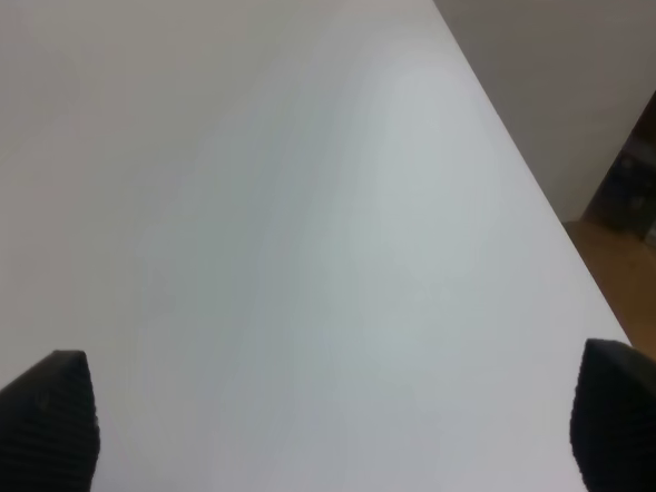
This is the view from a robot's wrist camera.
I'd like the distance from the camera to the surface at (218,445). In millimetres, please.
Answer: 357
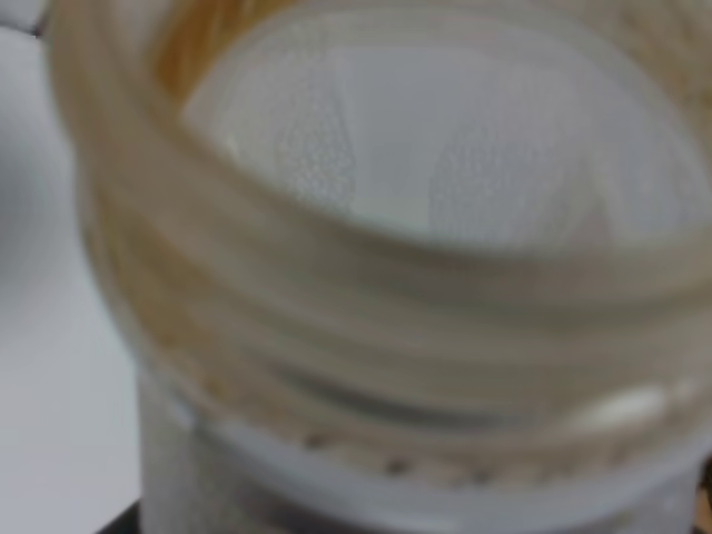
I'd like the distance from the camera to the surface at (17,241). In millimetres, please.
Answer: 243
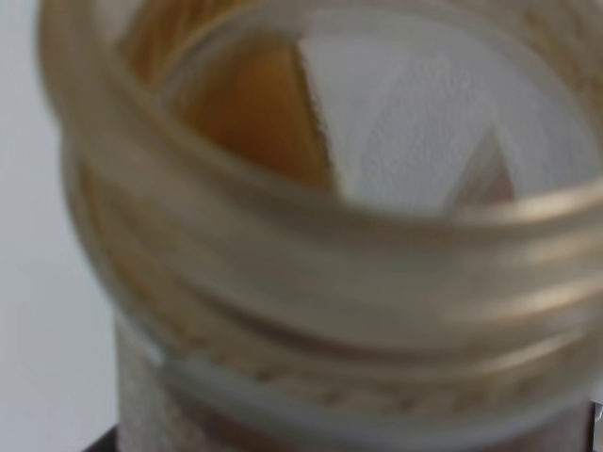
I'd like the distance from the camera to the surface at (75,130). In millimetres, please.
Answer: 233
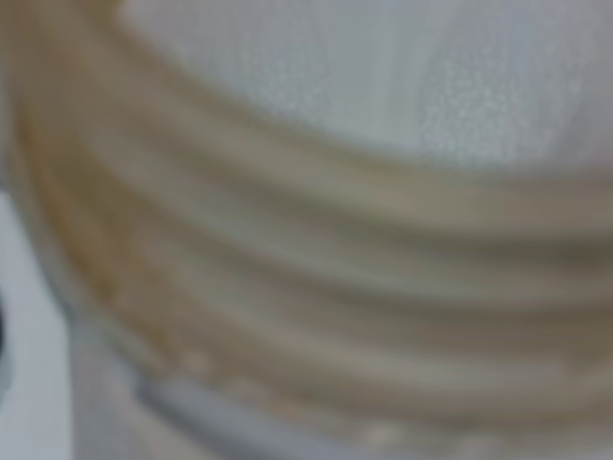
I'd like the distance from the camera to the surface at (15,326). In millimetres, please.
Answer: 369
